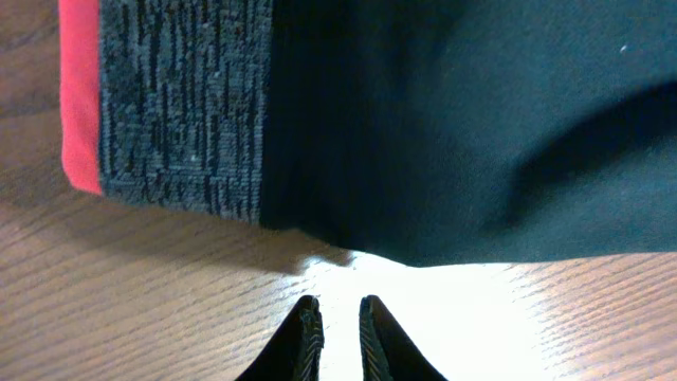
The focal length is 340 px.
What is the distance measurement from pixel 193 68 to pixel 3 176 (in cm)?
6.0

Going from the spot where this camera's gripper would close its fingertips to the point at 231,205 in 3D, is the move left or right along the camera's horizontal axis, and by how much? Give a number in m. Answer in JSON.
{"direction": "left", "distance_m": 0.027}

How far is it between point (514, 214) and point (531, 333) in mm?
58

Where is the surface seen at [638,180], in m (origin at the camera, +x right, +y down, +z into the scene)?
(0.085, -0.003, 0.097)

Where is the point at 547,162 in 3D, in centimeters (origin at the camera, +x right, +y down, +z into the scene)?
(5.8, -0.8, 9.6)

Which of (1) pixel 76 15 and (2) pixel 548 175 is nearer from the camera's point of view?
(1) pixel 76 15

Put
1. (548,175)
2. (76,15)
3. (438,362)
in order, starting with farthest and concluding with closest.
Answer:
(438,362), (548,175), (76,15)

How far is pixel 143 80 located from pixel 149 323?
75mm

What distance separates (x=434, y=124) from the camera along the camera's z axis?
0.090 meters

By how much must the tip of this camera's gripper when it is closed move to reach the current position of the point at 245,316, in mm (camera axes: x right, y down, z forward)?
(-30, 7, 15)

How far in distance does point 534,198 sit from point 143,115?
0.103 m

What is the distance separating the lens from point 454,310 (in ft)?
0.389

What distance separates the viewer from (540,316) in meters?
0.124

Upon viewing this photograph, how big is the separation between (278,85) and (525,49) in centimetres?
6.4

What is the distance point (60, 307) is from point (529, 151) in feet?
0.477

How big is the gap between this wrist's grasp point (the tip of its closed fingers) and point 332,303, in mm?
17

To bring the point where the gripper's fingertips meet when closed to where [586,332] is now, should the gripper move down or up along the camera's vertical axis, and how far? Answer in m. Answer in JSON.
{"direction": "down", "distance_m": 0.020}

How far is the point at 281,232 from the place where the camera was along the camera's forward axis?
10.2 centimetres

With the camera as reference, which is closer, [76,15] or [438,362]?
[76,15]

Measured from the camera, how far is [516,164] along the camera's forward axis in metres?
0.096

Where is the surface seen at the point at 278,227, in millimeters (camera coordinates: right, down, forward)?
(-17, 10, 95)

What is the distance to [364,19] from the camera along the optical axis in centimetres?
8.2

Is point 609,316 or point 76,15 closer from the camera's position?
point 76,15

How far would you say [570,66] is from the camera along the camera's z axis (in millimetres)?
91

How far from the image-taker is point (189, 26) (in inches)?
3.00

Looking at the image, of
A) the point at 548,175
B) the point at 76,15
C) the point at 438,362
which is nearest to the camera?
the point at 76,15

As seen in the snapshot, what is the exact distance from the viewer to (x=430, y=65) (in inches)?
3.38
